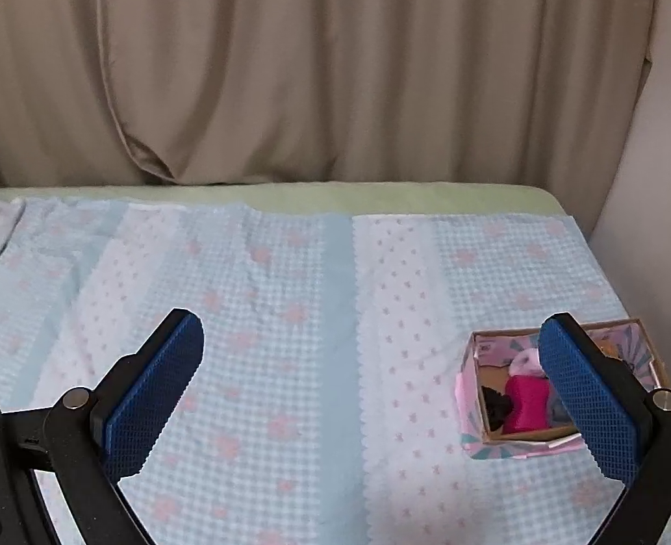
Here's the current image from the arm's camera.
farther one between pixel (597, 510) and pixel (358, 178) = pixel (358, 178)
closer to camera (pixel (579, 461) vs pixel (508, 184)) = pixel (579, 461)
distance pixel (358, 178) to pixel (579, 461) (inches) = 34
